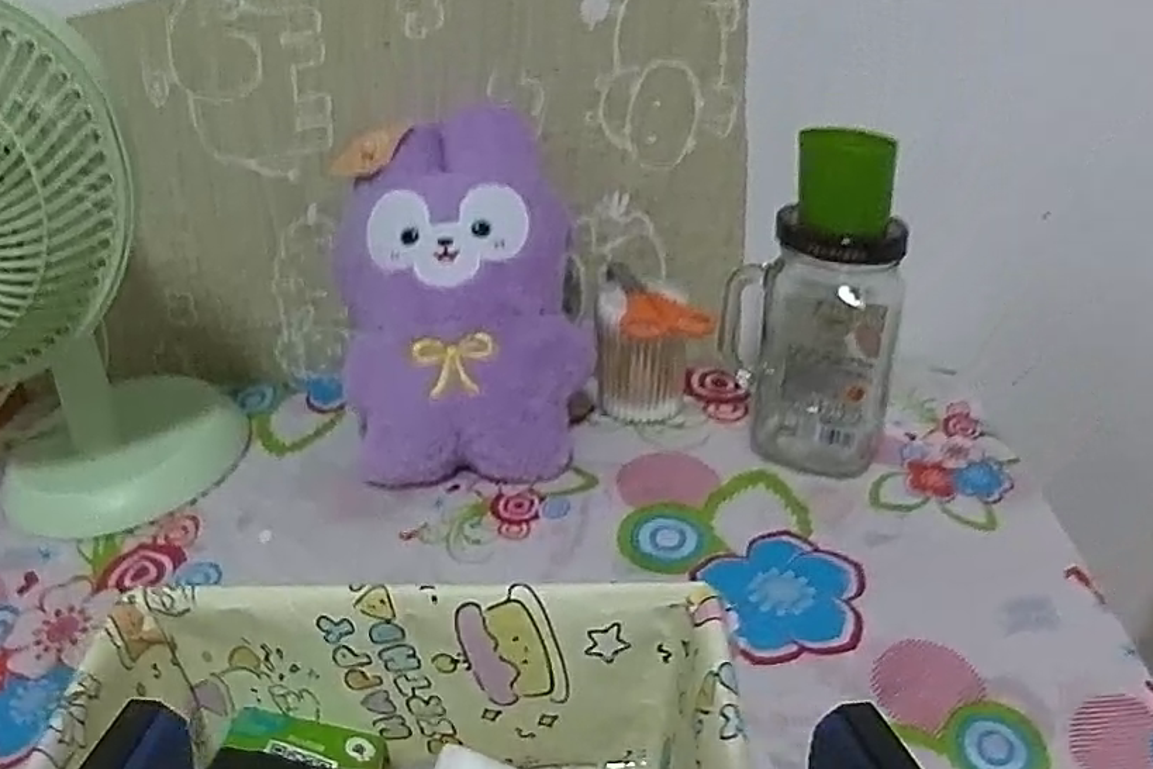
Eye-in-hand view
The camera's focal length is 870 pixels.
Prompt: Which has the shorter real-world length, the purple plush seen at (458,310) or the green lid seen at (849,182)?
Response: the green lid

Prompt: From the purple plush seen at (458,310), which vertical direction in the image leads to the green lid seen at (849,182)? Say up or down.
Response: up

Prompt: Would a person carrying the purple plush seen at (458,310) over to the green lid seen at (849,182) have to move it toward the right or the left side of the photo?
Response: right

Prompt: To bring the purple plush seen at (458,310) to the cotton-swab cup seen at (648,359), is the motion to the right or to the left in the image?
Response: right

